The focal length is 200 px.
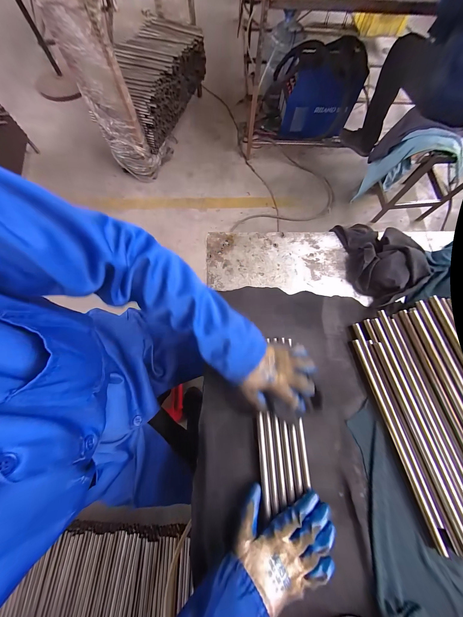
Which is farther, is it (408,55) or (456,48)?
(408,55)

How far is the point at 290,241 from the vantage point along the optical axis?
0.484 meters

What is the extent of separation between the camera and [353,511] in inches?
13.38

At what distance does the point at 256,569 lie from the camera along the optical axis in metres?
0.266

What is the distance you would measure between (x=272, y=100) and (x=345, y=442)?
2.161 meters

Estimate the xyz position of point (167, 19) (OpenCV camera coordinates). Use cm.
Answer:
(-42.2, -191.1, 130.8)

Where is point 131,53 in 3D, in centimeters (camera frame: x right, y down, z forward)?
(-54.4, -139.4, 108.3)

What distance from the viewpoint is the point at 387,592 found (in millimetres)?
301

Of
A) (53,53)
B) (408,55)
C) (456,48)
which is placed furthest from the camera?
(53,53)

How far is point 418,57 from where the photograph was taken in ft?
3.315

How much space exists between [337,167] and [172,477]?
204.7cm

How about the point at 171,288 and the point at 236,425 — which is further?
the point at 236,425

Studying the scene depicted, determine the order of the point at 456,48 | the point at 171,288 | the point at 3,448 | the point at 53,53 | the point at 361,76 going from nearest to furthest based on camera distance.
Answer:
the point at 3,448 < the point at 171,288 < the point at 456,48 < the point at 361,76 < the point at 53,53

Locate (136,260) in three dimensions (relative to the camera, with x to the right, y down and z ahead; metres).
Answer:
(-0.128, -0.065, 0.267)

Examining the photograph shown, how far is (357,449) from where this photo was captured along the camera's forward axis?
1.196 ft

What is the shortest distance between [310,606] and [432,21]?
79.32 inches

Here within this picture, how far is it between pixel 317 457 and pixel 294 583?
0.508 feet

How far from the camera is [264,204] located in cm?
137.6

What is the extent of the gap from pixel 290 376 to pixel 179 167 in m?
1.673

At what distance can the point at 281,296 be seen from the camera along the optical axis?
44.2 cm

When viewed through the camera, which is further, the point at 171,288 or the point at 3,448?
the point at 171,288

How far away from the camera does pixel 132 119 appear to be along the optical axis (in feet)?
3.510

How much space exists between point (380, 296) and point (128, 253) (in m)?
0.505
